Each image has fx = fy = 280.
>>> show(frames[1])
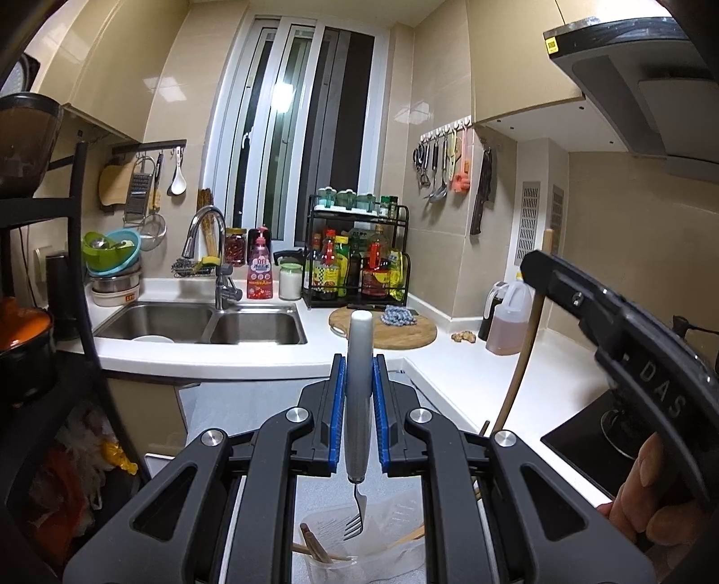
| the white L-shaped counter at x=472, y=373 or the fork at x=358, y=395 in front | The fork. |
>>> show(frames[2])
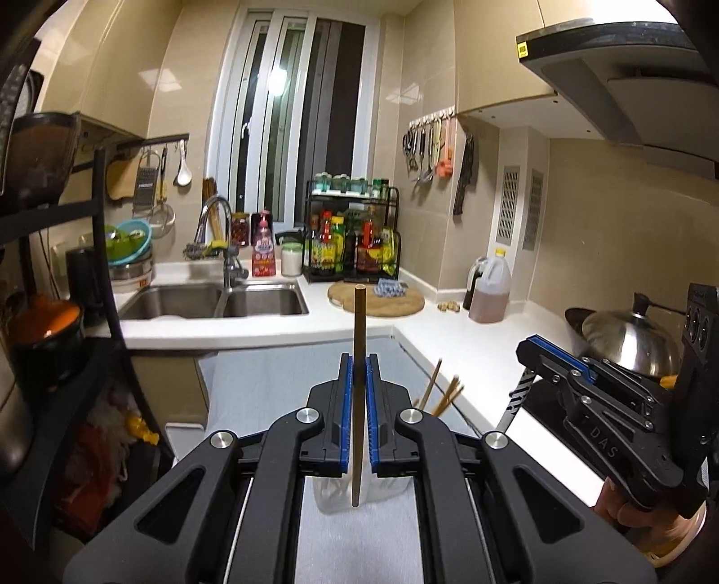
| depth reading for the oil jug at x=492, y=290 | 32.3 in. |
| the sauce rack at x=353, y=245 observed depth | 46.5 in. |
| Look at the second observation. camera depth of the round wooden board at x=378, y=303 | 35.8 in. |
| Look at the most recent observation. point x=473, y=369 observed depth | 23.7 in. |
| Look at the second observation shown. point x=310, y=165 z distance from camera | 47.1 in. |
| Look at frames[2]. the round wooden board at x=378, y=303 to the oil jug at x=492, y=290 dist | 15.0 in. |
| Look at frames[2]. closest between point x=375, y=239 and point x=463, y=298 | Point x=463, y=298. |
